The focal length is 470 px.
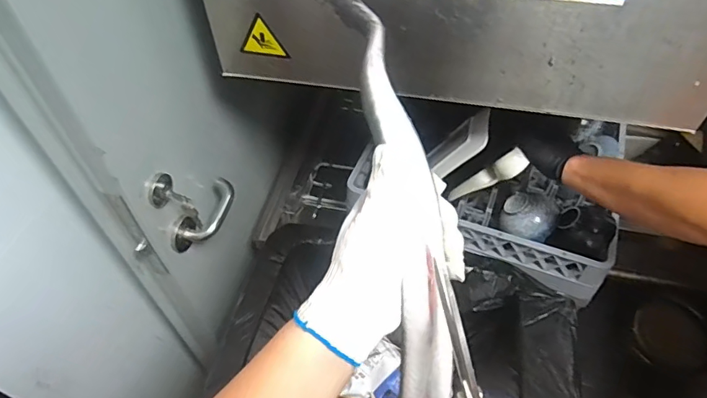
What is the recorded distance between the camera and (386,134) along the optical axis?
36.4cm

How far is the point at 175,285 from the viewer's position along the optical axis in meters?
0.874

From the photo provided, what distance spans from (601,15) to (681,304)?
4.184ft

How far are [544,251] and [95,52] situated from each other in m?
0.734

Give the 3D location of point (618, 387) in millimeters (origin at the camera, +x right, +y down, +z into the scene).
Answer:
(831, 592, 1488)

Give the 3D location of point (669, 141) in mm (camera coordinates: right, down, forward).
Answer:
(820, -149, 1231)

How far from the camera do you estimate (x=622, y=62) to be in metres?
0.526

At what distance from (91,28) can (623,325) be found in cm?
165.0

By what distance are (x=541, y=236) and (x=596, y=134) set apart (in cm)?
29.9

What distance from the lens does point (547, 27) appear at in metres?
0.515

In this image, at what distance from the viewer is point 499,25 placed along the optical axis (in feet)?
1.723

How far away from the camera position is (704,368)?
1.350 metres

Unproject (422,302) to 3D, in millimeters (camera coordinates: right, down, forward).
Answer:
(51, 78, 354)

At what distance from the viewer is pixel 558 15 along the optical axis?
50.2 cm

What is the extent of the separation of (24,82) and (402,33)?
411mm

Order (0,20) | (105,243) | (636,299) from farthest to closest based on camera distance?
(636,299), (105,243), (0,20)

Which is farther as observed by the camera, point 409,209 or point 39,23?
point 39,23

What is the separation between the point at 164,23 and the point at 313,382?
1.711ft

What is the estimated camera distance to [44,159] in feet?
1.880

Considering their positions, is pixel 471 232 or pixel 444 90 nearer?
pixel 444 90

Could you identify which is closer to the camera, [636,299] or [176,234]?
[176,234]

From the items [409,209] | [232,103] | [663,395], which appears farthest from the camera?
[663,395]

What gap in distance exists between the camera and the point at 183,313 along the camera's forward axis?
2.965ft
